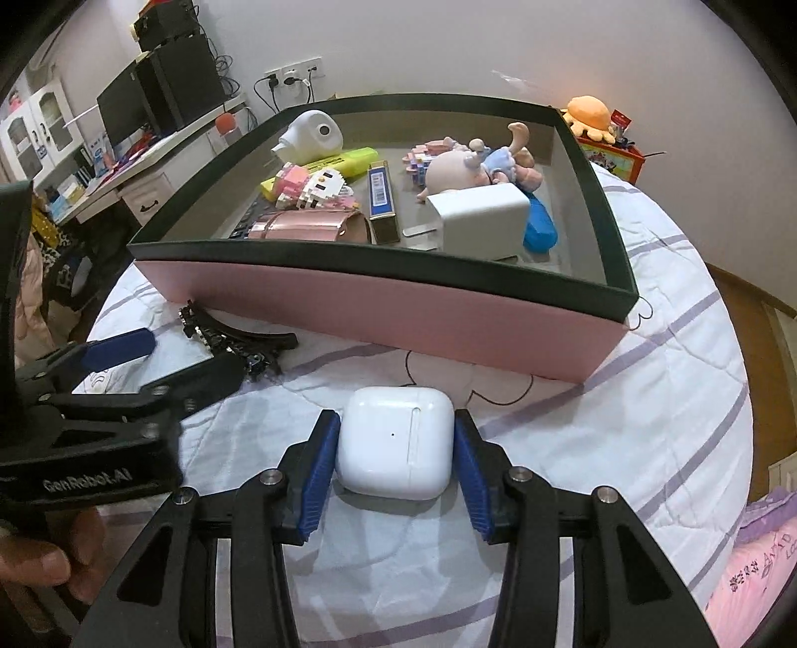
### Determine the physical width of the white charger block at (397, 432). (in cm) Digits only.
4.0

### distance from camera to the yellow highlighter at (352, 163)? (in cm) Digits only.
21.7

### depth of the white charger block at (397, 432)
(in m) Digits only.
0.103

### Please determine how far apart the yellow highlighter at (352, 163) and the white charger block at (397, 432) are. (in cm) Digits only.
21.2

